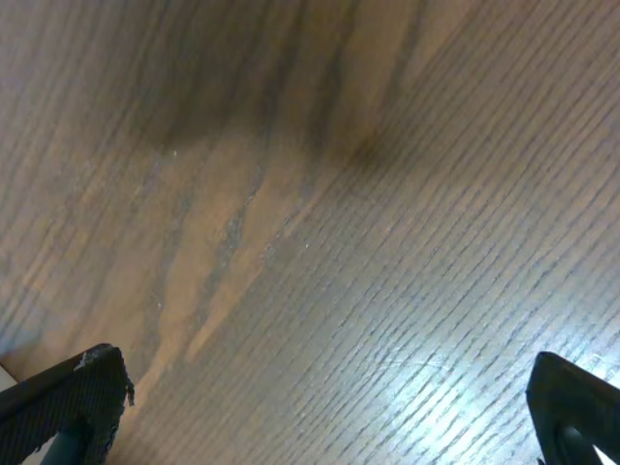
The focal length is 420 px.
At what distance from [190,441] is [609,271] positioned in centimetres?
19.8

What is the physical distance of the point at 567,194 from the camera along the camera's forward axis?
0.503ft

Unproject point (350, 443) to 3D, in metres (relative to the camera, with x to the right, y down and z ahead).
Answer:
(0.018, 0.095, 0.187)

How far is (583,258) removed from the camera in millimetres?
156

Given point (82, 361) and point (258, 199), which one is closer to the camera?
point (82, 361)

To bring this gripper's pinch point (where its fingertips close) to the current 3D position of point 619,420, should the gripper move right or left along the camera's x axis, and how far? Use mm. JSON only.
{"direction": "right", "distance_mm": 48}

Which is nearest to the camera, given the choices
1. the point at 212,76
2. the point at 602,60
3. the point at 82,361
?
the point at 82,361

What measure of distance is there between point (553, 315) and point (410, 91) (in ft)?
0.342

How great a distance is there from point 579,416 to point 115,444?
0.216 meters

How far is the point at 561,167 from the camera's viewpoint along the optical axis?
15.2 cm

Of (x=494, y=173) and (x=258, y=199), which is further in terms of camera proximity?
(x=258, y=199)

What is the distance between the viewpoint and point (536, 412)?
0.090 meters

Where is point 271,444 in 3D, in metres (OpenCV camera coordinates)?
(-0.018, 0.099, 0.195)

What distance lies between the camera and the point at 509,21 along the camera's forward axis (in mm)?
148

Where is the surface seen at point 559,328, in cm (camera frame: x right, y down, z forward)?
(9.9, 3.8, 16.2)

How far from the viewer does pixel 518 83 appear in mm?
150

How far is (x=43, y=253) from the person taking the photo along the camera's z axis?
20.3cm

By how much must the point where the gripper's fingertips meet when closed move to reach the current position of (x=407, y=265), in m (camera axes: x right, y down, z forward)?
(0.037, -0.021, 0.074)

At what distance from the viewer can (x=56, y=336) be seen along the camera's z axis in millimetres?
210

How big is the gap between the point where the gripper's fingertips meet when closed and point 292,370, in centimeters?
9.6

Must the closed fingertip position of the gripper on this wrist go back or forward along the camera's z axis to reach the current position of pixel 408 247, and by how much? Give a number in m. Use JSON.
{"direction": "forward", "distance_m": 0.073}

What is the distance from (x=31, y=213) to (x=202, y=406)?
0.400ft

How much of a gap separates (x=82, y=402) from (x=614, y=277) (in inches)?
6.93

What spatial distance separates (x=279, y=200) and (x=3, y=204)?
0.137 m

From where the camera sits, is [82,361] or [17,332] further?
[17,332]

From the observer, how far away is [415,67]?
0.514 ft

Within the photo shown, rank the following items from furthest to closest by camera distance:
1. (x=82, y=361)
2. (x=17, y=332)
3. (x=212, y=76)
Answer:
(x=17, y=332) > (x=212, y=76) > (x=82, y=361)
